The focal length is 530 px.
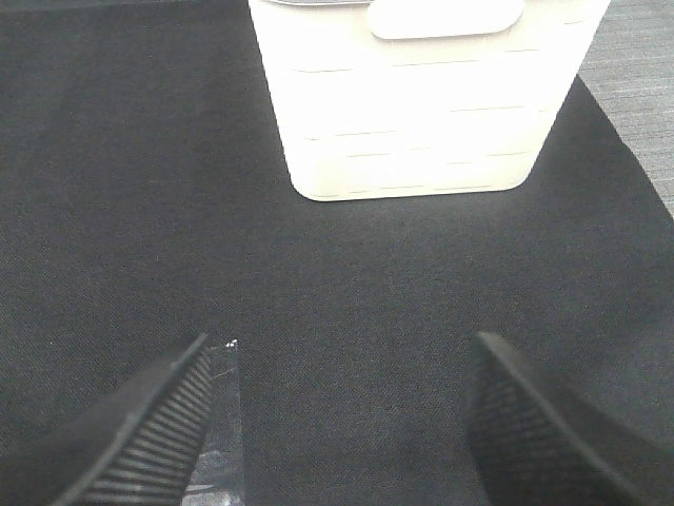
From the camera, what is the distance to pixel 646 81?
2.126 ft

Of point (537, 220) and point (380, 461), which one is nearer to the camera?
point (380, 461)

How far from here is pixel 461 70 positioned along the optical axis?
349 mm

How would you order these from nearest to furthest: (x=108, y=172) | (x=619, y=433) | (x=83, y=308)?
(x=619, y=433) → (x=83, y=308) → (x=108, y=172)

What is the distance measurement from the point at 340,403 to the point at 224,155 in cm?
26.2

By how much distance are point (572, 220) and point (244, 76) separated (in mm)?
362

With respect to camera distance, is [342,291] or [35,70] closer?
[342,291]

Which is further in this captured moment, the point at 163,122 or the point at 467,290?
the point at 163,122

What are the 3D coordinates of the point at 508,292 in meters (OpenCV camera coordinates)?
(0.129, 0.044, 0.399)

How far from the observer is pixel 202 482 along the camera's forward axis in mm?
322

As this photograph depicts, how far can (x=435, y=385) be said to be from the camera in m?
0.355

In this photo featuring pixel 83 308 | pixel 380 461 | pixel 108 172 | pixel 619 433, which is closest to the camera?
pixel 619 433

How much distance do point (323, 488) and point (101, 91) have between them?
458 mm

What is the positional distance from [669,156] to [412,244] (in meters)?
0.336

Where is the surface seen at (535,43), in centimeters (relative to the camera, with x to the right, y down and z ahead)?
(12.5, -12.0, 33.5)

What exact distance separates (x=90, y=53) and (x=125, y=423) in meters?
0.622

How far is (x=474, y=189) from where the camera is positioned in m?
0.457

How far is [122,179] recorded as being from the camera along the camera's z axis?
0.480m

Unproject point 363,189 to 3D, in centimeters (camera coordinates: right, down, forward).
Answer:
(2.3, -3.9, 44.9)

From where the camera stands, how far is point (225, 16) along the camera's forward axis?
64.9cm

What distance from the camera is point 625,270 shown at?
0.409m

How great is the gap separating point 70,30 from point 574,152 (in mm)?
583

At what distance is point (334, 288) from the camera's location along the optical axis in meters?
0.404
